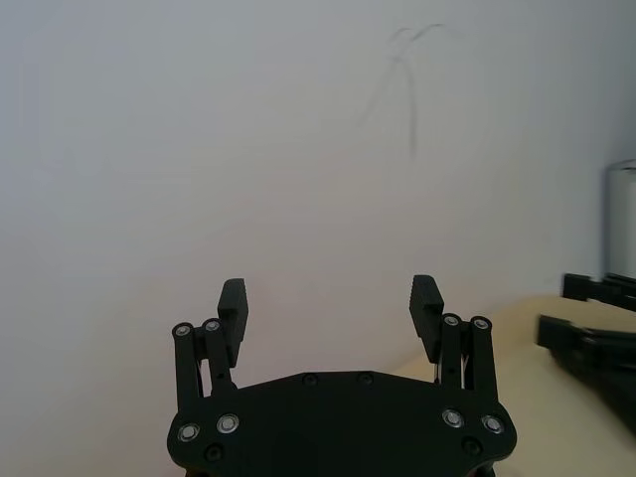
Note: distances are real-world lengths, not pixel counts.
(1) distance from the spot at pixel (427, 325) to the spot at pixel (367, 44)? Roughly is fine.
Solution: 317 mm
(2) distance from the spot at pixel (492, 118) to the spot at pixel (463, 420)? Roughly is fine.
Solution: 484 mm
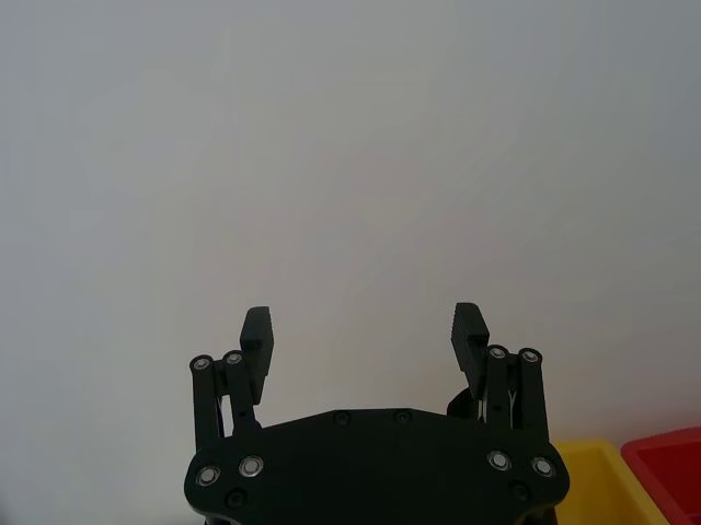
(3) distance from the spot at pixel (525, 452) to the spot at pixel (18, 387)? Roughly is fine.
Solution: 473 mm
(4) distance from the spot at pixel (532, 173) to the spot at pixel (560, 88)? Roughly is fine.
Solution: 61 mm
